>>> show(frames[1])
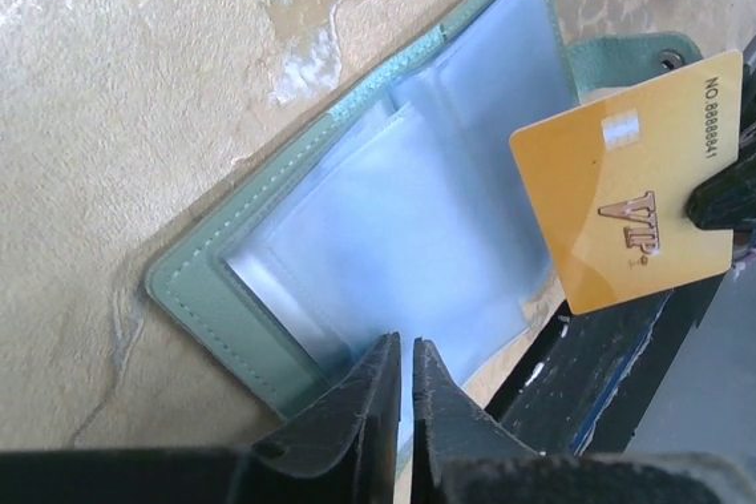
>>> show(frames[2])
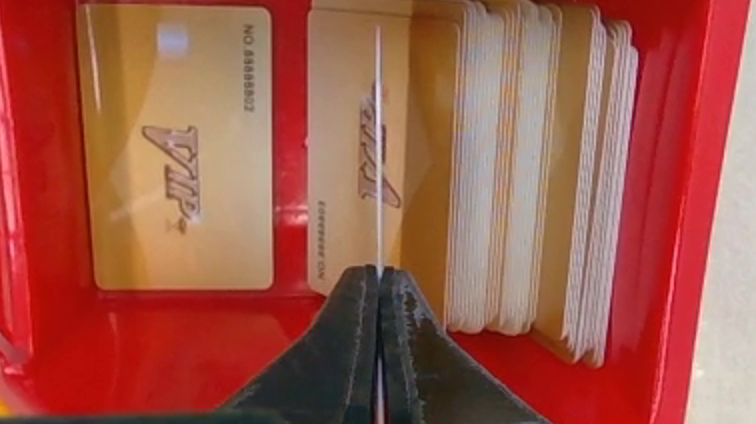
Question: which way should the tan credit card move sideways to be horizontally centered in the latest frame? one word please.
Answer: right

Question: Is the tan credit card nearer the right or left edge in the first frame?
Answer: right

